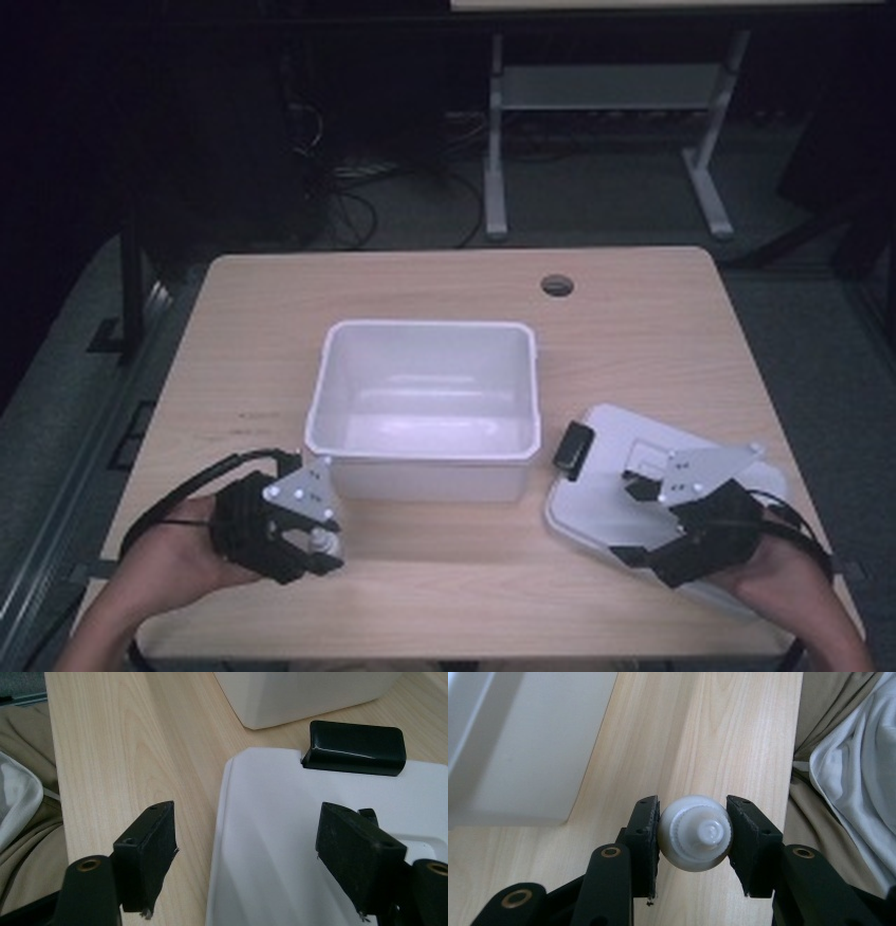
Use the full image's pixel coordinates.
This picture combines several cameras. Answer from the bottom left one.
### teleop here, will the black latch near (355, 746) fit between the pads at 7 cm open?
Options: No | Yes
Yes

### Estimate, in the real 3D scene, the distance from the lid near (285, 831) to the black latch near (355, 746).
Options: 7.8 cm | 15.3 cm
7.8 cm

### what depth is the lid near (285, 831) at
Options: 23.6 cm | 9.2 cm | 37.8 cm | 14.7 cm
14.7 cm

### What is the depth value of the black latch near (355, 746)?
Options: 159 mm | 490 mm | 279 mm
159 mm

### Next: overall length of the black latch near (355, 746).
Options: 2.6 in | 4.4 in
2.6 in

